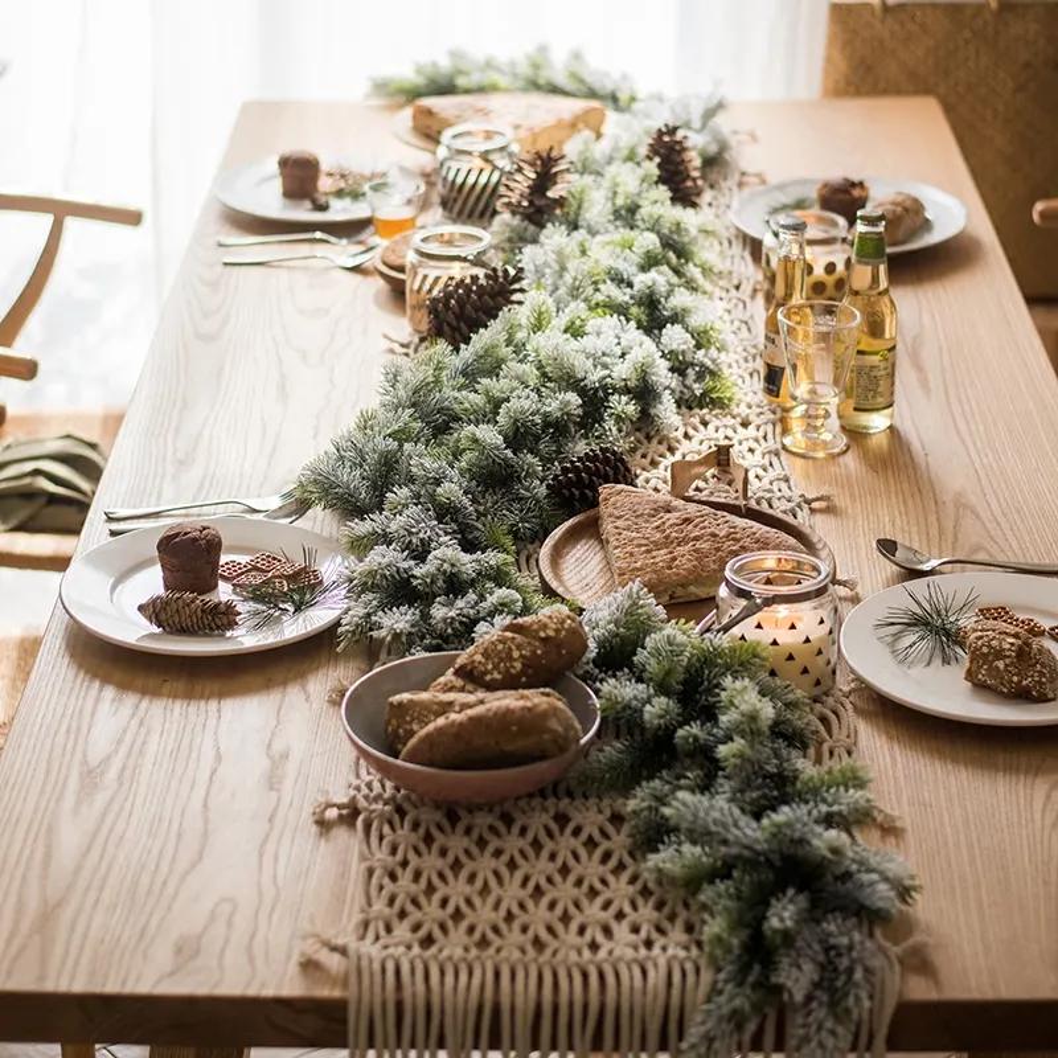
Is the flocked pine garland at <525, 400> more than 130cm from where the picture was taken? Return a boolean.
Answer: True
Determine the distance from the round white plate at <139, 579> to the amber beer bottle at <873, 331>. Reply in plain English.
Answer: Going straight from the round white plate at <139, 579> to the amber beer bottle at <873, 331> covers 80cm.
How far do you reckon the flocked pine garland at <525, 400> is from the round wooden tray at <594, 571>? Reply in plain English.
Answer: Going straight from the flocked pine garland at <525, 400> to the round wooden tray at <594, 571> covers 26cm.
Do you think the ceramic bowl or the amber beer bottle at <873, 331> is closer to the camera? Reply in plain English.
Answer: In this photo, of the ceramic bowl and the amber beer bottle at <873, 331>, the one closer to the camera is the ceramic bowl.
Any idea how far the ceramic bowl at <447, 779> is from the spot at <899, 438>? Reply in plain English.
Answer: The ceramic bowl at <447, 779> and the spot at <899, 438> are 83cm apart.
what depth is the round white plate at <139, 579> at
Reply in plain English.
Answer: The estimated depth of the round white plate at <139, 579> from the camera is 234cm.
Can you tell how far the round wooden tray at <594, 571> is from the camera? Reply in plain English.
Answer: The depth at the round wooden tray at <594, 571> is 235cm.
